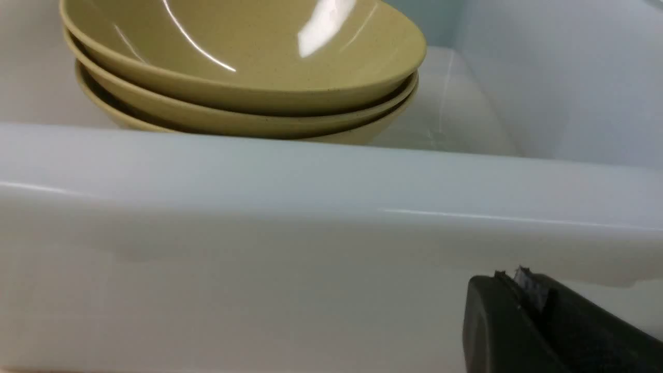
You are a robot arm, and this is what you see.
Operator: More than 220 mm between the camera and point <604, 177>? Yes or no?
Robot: no
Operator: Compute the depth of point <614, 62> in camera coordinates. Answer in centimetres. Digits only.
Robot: 31.0
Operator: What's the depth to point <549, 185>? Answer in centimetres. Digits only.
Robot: 12.4
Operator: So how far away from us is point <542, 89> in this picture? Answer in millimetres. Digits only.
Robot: 392
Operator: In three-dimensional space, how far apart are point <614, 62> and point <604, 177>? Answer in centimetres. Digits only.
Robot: 22.6
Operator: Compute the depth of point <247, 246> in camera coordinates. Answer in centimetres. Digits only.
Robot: 11.6
